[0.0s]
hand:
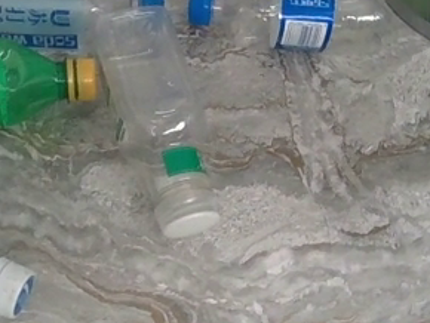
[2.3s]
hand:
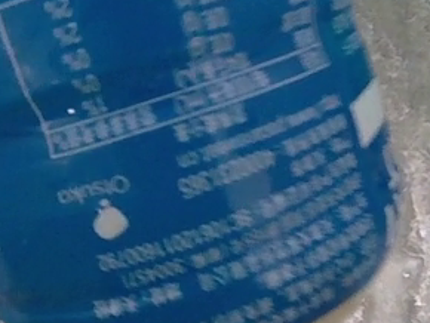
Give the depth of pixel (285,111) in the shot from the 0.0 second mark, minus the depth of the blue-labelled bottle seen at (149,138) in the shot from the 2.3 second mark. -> 0.410m.
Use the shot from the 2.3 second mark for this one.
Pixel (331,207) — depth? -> 0.066m.
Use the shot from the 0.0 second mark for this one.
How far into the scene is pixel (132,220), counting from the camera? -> 0.403m.
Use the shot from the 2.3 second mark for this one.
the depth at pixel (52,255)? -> 0.058m.
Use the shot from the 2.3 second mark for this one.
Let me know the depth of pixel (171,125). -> 0.057m.
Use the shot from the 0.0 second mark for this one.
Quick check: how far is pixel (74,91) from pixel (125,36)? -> 0.051m.
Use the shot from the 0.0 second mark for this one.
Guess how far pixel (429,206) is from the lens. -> 0.447m.
